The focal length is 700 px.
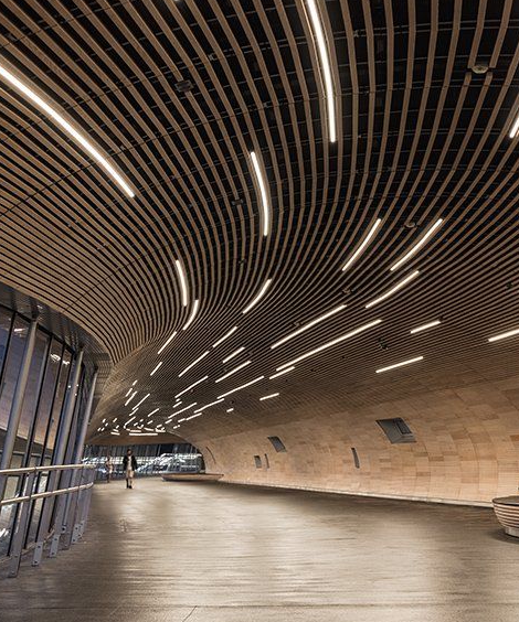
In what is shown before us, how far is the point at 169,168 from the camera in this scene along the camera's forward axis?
850 centimetres

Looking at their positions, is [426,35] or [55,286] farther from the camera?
[55,286]

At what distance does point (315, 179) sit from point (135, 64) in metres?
3.64

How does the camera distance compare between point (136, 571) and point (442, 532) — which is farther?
point (442, 532)

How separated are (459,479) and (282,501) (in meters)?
6.33

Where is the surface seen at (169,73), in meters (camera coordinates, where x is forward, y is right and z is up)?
(6.66, -0.86, 2.27)

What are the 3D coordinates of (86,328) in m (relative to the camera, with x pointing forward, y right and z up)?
(13.03, -3.22, -0.32)

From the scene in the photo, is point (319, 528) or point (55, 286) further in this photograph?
point (319, 528)

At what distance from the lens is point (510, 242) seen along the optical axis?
1205 centimetres

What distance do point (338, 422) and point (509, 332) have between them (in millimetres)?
15117

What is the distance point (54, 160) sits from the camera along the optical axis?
7648 millimetres

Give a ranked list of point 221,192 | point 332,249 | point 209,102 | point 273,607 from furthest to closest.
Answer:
1. point 332,249
2. point 221,192
3. point 209,102
4. point 273,607

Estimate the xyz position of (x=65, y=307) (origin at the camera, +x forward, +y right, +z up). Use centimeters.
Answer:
(1153, -319, 6)

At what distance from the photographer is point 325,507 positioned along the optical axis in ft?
70.1

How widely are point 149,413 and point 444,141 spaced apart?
1666 inches

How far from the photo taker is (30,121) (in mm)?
6944

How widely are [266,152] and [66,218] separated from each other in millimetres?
2695

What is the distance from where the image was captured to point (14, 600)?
6085 millimetres

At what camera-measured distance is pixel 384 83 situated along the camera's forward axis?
722 centimetres

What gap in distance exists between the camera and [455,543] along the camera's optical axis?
1137 cm

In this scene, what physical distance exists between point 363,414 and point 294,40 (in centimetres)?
2400

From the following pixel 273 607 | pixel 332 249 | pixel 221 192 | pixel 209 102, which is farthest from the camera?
pixel 332 249

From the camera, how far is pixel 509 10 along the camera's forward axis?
233 inches
